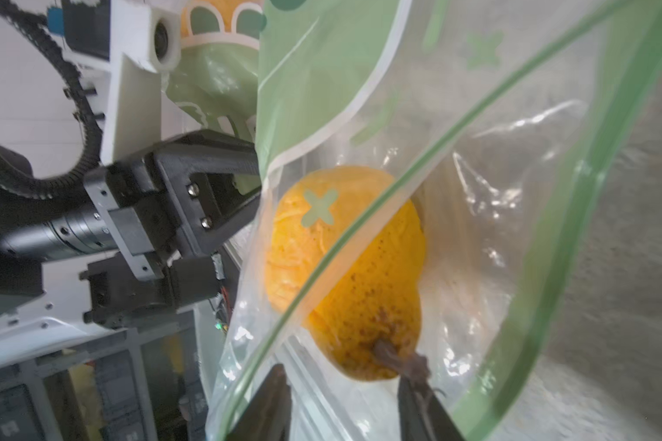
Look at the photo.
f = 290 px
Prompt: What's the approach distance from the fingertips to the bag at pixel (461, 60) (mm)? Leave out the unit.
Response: 54

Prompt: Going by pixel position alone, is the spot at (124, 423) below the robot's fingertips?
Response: yes

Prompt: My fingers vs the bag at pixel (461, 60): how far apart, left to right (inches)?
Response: right 1.6

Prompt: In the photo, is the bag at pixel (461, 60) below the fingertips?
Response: no

